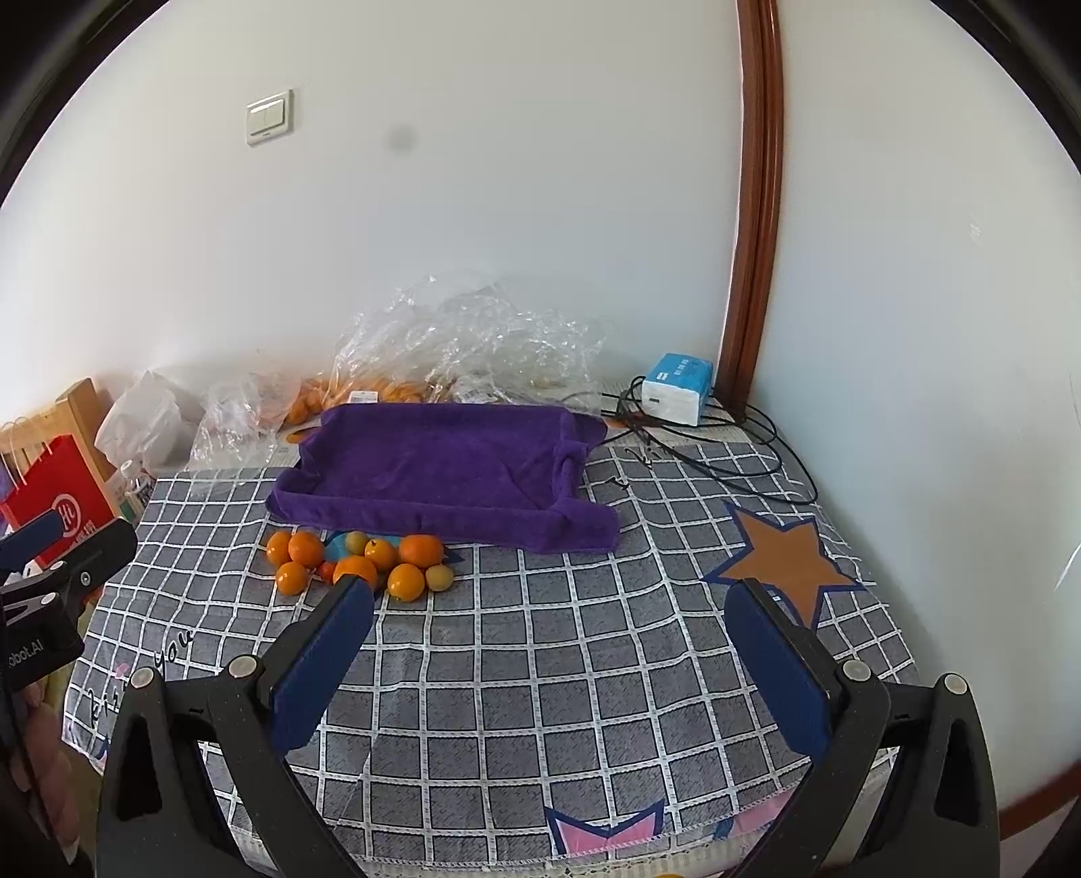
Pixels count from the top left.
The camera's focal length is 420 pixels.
Judging by the image, how wide do you think the blue-white box at 677,385 is? (Unit: millimeters) Roughly is fine.
=> ~96 mm
How far does the blue-white box at 677,385 lie from the point of view of this shot? (Unit: millimeters) Roughly is fine.
=> ~570 mm
